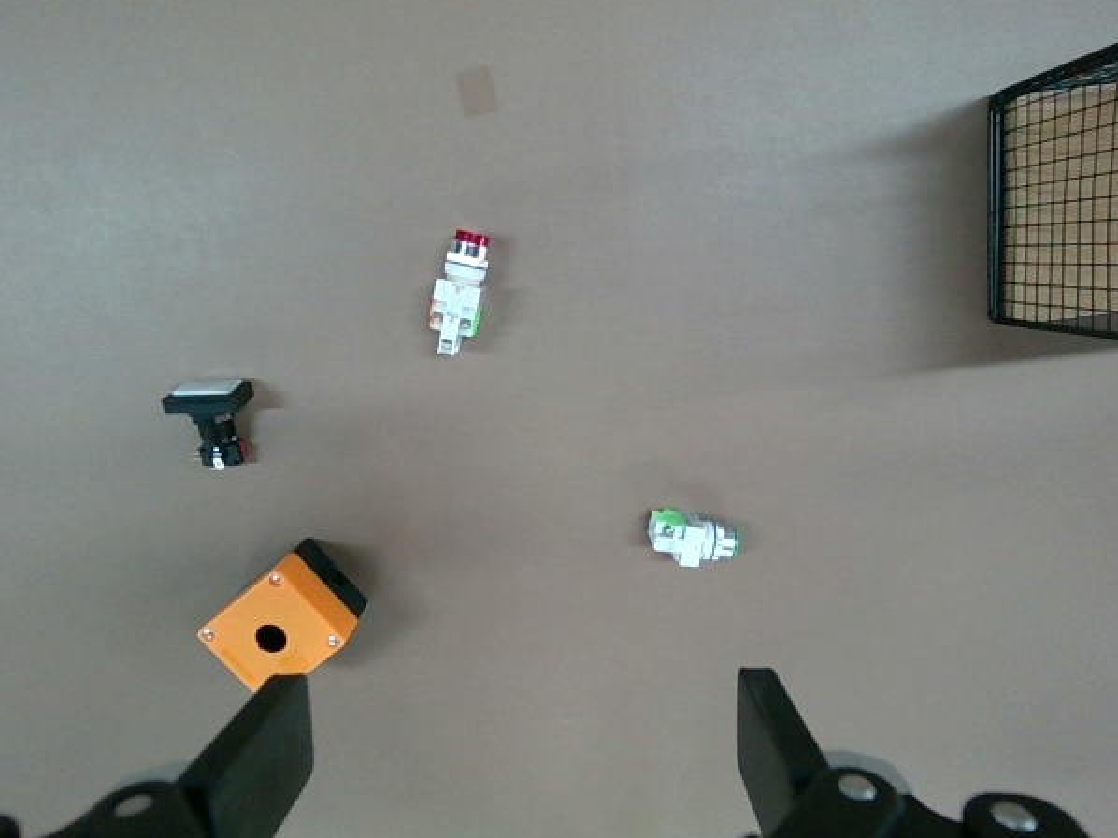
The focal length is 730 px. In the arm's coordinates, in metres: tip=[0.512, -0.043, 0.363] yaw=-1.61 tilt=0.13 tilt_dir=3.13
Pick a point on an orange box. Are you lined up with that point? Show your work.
Orange box: pixel (296, 616)
Going straight down, the gripper lands at: (557, 390)
Offset right in the image ≈ -0.180 m
Offset up in the image ≈ -0.139 m
Image right, in the arm's axes = (cos(yaw), sin(yaw)) = (cos(-1.61), sin(-1.61)) = (-0.039, -0.999)
Image up, in the arm's axes = (-sin(yaw), cos(yaw)) = (0.999, -0.039)
Move = offset right × image right + offset up × image up = -0.180 × (-0.039, -0.999) + (-0.139) × (0.999, -0.039) = (-0.132, 0.185) m
Goal = tip + move = (0.512, -0.043) + (-0.132, 0.185) = (0.380, 0.142) m
Length of the move = √((-0.132)² + 0.185²) = 0.227 m
Lined up (within 0.02 m)? 0.227 ≥ 0.02, so no
